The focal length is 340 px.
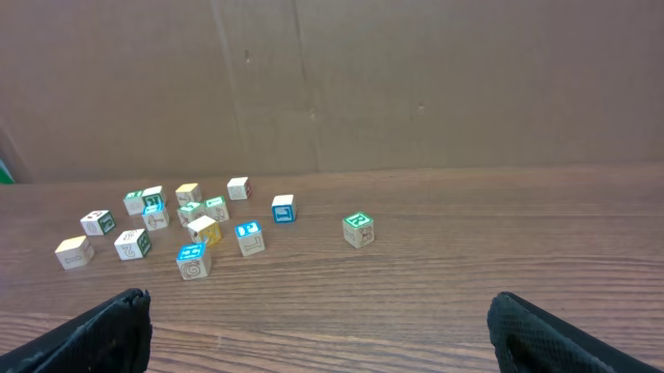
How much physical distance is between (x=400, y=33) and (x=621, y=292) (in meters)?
0.429

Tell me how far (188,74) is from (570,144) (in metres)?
0.677

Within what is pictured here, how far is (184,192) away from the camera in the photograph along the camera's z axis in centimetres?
57.3

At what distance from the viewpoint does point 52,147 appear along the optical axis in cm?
79.5

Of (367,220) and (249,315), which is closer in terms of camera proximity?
(249,315)

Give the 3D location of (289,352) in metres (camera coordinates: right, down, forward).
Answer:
(-0.035, 0.149, 0.297)

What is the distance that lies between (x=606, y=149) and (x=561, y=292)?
1.167 feet

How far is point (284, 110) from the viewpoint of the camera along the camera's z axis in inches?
24.18

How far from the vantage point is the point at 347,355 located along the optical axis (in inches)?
11.34

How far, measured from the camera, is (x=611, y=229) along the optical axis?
395 millimetres

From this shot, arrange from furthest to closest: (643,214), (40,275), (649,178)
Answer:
1. (649,178)
2. (40,275)
3. (643,214)

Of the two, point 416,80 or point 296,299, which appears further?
point 416,80

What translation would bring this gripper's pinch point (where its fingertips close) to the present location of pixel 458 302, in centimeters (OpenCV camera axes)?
(12.6, 7.9, 23.2)

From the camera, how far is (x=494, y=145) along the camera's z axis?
57.2cm

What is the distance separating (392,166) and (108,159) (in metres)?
0.643

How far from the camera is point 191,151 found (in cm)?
70.3

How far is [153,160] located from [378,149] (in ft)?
1.619

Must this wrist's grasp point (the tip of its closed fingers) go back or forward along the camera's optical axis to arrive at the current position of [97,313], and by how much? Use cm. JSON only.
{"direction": "back", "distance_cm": 1.9}

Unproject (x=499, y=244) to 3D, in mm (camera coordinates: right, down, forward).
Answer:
(202, 70, 396)

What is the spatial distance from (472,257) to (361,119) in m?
0.310

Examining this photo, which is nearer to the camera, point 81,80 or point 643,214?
point 643,214

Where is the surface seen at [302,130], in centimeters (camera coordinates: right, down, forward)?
(-4.9, -10.2, 62.6)

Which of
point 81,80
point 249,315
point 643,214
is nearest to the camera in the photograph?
point 249,315

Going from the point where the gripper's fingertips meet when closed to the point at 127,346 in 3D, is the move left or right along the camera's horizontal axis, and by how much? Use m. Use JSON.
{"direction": "left", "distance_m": 0.051}

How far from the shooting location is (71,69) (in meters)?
0.681

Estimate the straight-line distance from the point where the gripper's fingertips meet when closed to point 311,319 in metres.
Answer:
0.253

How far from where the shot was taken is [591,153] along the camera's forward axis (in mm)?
548
